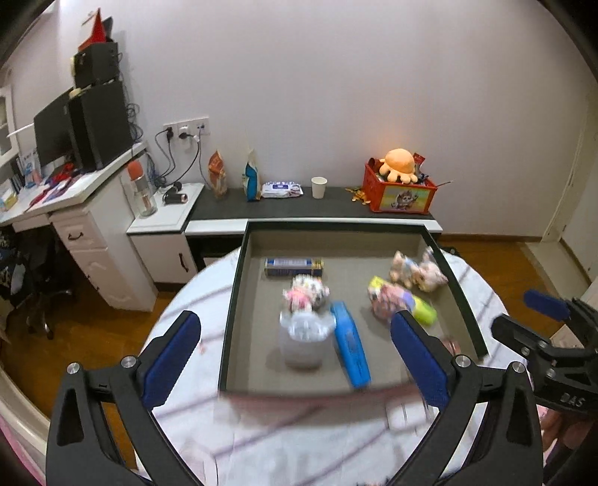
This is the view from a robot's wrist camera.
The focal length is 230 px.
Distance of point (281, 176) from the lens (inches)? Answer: 45.0 inches.
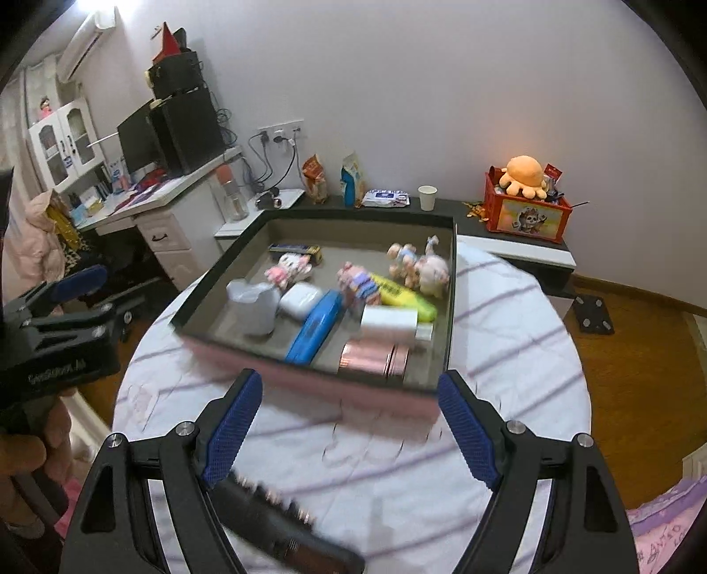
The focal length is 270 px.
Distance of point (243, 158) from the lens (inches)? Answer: 46.1 inches.
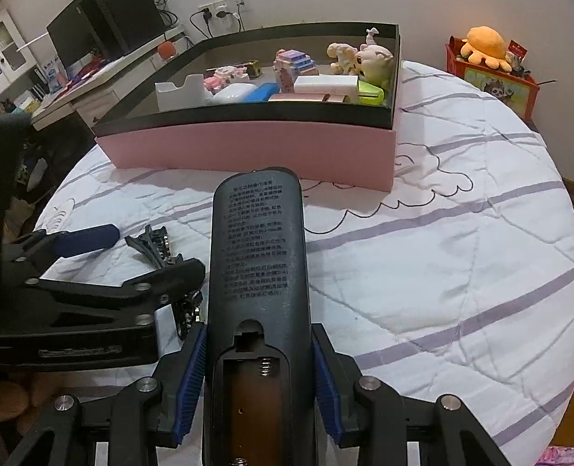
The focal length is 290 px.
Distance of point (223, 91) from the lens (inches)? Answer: 10.4 inches.
